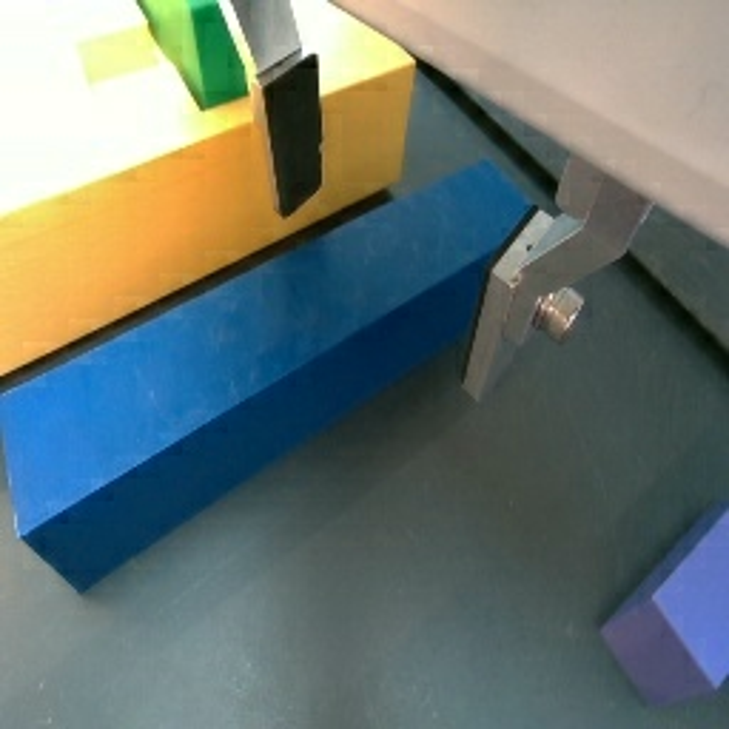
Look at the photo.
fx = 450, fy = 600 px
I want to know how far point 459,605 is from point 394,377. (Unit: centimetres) 7.1 centimetres
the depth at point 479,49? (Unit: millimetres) 66 millimetres
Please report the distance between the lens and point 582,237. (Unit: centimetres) 9.4 centimetres
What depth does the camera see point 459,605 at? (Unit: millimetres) 147 millimetres
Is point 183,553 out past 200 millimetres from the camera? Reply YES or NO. NO
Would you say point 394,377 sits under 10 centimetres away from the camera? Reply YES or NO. NO
